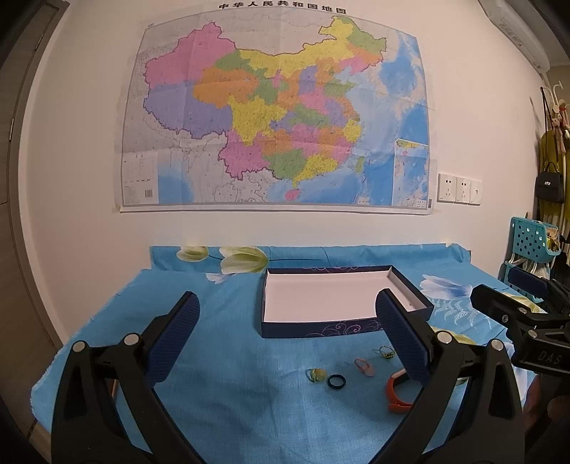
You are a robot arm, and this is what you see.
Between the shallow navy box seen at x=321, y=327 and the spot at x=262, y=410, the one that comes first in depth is the spot at x=262, y=410.
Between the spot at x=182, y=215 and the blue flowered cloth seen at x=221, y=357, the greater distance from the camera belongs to the spot at x=182, y=215.
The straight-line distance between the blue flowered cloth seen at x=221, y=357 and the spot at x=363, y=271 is 35.8 centimetres.
